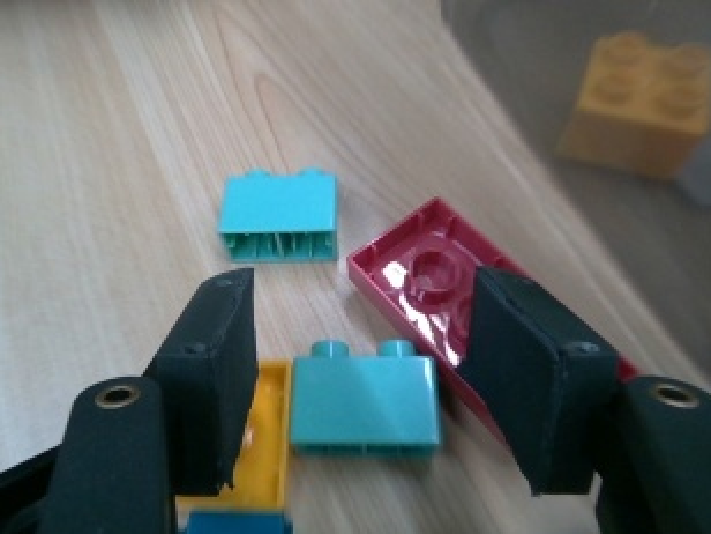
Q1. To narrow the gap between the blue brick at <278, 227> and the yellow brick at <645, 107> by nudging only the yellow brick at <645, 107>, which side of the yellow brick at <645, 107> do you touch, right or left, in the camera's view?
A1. right

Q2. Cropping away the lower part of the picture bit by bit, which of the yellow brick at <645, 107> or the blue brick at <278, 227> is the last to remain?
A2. the yellow brick

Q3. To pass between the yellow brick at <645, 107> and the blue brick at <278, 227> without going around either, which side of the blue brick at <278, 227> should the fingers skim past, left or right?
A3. right

